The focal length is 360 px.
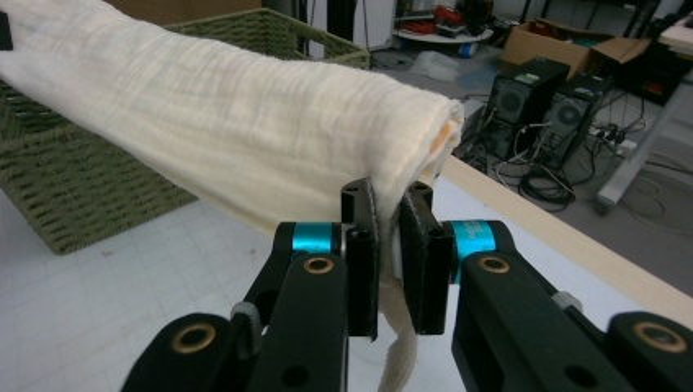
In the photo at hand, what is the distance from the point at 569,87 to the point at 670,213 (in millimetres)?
631

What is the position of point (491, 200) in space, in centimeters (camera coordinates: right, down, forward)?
(17.2, 0.6, 42.2)

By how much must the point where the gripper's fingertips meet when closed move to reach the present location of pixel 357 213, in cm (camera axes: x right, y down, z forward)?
(-0.6, -0.2, -2.5)

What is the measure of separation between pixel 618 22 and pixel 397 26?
148.4 centimetres

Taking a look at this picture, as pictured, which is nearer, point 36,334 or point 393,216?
point 393,216

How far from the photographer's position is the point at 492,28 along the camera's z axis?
279.9 centimetres

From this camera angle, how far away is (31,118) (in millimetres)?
464

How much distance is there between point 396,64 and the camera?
2.526 metres

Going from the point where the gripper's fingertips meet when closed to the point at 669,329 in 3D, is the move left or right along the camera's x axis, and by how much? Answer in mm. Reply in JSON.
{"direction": "right", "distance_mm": 40}

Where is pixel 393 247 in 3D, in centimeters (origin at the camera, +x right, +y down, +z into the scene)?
(1.3, 1.5, 10.1)

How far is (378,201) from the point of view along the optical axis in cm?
10.4

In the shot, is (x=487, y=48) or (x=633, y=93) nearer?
(x=633, y=93)

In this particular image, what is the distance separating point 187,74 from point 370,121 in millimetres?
119

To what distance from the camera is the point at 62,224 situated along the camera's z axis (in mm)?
314

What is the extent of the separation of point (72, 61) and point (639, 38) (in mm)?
2898

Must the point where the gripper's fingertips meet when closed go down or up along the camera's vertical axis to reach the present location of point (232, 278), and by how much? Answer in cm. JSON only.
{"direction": "down", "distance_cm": 6.8}

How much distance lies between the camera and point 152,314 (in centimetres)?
28.8

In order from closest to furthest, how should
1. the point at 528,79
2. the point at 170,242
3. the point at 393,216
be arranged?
the point at 393,216, the point at 170,242, the point at 528,79

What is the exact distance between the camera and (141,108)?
0.624 feet

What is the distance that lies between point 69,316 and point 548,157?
67.85 inches

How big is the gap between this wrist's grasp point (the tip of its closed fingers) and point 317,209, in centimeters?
4.1

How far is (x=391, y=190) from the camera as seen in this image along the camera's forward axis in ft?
0.337

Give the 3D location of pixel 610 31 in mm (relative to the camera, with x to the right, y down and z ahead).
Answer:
(1821, -1129, 2430)

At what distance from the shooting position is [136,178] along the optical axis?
0.336 meters

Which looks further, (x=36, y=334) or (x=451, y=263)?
(x=36, y=334)

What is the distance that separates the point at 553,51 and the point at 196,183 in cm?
250.1

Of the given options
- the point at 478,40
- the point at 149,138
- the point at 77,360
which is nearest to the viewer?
the point at 149,138
